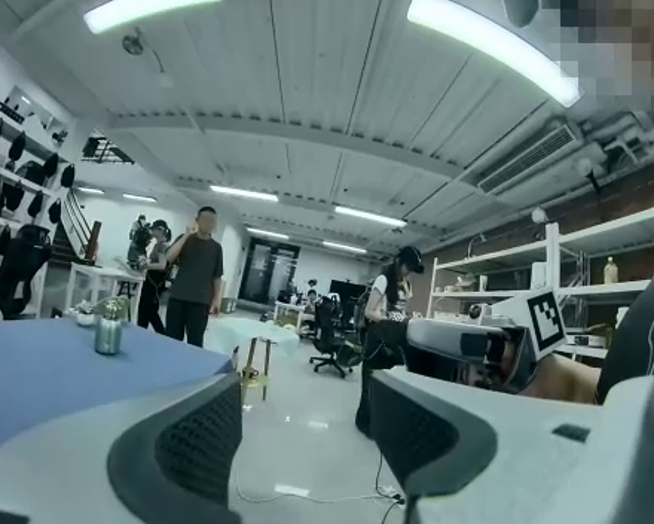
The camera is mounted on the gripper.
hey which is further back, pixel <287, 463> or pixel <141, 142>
pixel <141, 142>
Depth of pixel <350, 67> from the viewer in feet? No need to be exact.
5
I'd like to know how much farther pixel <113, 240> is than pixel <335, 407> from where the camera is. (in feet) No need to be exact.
7
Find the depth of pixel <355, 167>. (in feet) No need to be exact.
10
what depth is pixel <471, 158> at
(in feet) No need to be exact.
7
